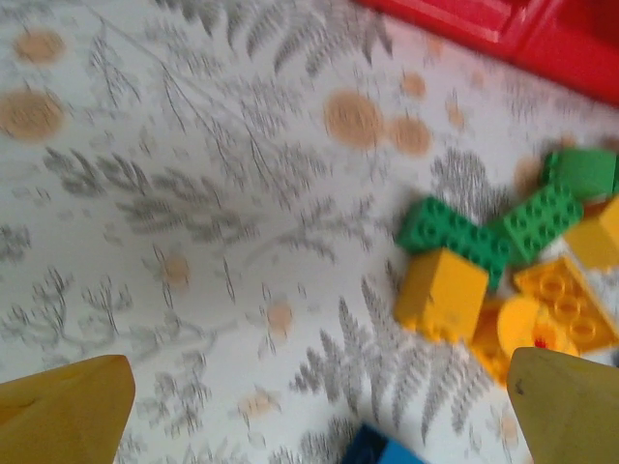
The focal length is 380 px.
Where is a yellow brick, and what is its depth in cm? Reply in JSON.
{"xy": [443, 287], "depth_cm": 19.6}
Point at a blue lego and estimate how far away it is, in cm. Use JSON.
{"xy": [370, 447], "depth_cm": 18.2}
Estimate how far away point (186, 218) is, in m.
0.20
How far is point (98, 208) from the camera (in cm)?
18.5
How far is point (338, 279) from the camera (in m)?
0.21
